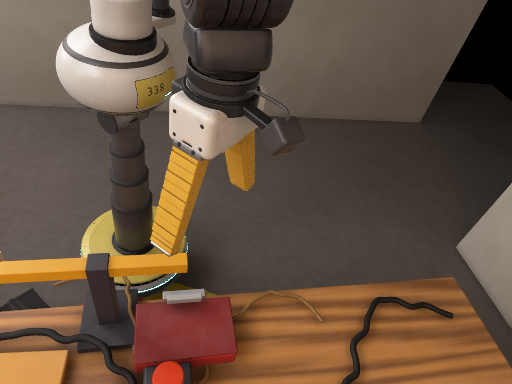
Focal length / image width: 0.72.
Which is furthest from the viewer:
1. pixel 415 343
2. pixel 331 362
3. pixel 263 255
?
pixel 263 255

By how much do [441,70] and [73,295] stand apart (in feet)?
10.275

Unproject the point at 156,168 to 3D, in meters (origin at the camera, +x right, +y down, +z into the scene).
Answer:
(-0.648, -0.153, 2.414)

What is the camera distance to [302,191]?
2492mm

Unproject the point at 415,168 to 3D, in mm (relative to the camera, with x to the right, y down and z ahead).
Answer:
(1252, -184, 2909)

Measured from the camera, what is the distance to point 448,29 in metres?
2.832

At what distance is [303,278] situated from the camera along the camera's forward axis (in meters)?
1.991

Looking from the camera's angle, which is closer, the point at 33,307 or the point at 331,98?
the point at 33,307

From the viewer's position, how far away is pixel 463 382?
35.79 inches

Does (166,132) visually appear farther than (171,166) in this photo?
Yes

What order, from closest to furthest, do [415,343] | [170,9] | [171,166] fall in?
[171,166], [415,343], [170,9]

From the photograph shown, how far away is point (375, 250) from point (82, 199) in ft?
5.714

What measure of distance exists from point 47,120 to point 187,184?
2.672 metres

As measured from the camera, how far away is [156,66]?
3.362ft

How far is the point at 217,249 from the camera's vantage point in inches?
80.04

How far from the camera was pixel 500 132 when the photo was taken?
11.769ft

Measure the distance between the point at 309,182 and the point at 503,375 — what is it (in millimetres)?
1735

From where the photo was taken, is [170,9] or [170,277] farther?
[170,277]

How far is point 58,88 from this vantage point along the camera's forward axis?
261.1cm

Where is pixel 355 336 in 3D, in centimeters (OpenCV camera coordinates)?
(25.1, 36.4, 93.4)

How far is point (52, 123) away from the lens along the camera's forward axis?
256.2cm

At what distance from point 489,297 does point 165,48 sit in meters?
2.155

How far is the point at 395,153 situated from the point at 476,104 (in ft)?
5.452
